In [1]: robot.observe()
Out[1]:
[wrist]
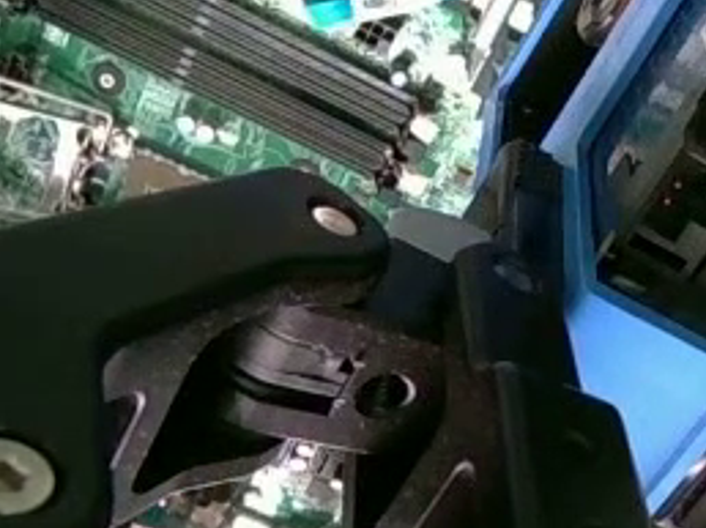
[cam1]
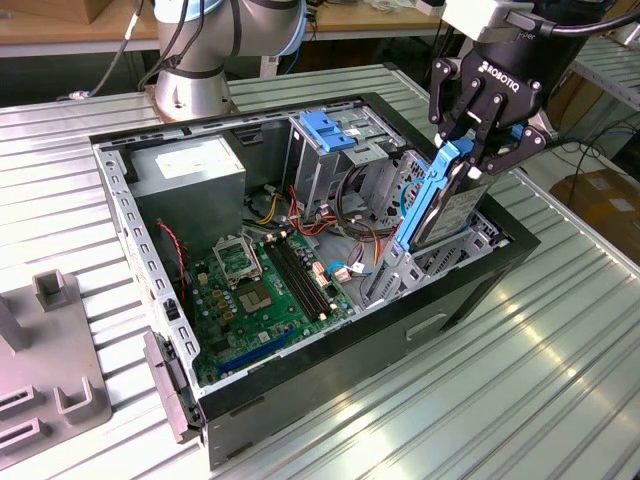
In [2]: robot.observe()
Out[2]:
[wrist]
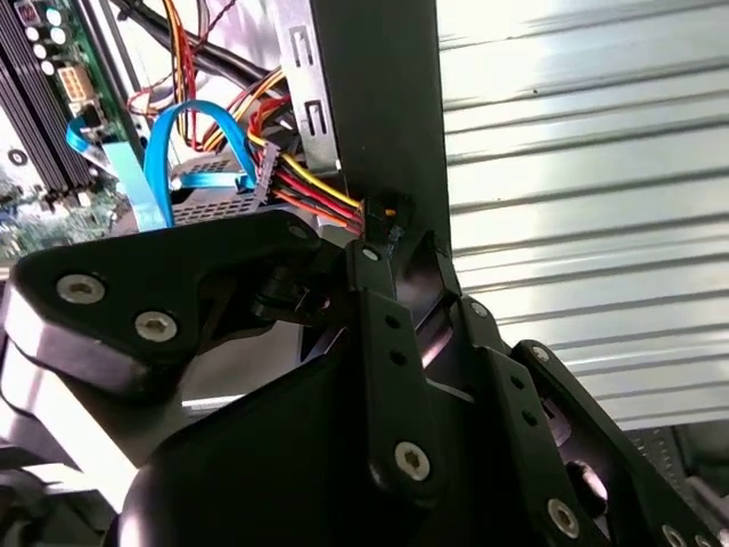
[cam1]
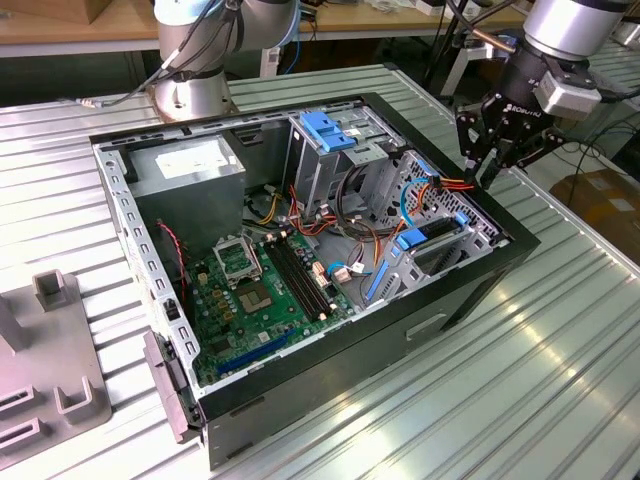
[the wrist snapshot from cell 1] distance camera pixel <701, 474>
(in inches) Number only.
5.1
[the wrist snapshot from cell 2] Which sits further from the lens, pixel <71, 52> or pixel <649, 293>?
pixel <649, 293>
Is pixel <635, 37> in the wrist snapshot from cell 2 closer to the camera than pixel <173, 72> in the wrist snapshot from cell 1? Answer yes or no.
yes
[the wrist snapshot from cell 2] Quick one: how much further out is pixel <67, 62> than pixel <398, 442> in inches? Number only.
8.2
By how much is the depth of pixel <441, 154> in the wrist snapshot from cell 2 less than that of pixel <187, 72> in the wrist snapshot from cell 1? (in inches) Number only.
9.4
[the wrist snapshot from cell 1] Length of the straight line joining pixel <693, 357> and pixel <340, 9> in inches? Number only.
8.7
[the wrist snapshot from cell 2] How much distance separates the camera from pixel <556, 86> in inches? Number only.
12.1
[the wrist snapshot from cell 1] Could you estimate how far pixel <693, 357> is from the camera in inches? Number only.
5.1
